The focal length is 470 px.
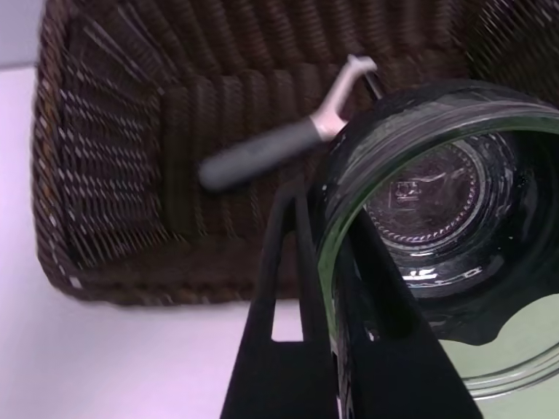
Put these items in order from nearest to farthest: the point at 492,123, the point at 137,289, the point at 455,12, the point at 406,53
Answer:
the point at 492,123, the point at 137,289, the point at 455,12, the point at 406,53

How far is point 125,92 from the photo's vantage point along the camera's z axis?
32.9 cm

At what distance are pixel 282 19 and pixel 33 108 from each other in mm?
163

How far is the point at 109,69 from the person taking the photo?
314 millimetres

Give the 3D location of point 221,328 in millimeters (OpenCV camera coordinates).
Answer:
(-41, 84, 330)

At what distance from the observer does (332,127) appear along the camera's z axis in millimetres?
334

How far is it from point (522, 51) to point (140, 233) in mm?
265

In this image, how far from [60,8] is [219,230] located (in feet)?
0.563

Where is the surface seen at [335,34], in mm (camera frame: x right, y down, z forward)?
(38, -120, 321)

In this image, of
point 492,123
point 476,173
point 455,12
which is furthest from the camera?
point 455,12

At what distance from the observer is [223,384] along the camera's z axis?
1.056 ft

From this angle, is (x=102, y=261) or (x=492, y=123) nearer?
(x=492, y=123)

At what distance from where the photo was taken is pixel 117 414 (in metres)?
0.329

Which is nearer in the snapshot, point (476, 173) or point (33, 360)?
point (476, 173)

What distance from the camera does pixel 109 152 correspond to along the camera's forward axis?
30.8 cm

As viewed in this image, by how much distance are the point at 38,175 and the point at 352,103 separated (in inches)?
8.33

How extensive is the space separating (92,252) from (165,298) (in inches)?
2.54

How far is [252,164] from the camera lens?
33.1cm

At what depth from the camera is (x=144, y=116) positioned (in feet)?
1.136

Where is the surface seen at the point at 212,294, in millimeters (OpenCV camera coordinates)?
(-33, 42, 233)

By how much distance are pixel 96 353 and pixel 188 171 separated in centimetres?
15.0

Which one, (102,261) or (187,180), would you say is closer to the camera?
(102,261)

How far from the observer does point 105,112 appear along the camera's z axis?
308 mm
